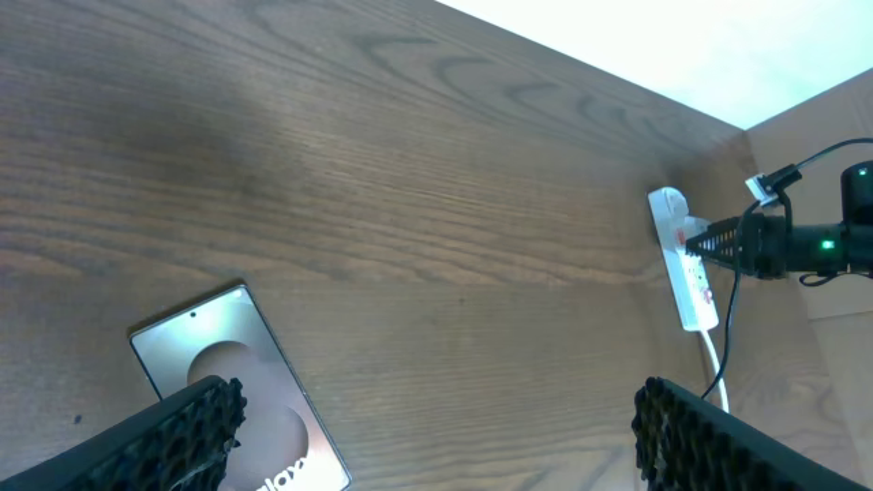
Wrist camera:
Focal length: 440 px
> What's the distance to the phone from the camera position? Use a full sentence.
The phone is at a depth of 29.3 centimetres.
> Could you tell me how far to the left or right the phone is from the fingers? Use a full sentence.
To be in line with the phone, the fingertips should slide 15.2 centimetres left.
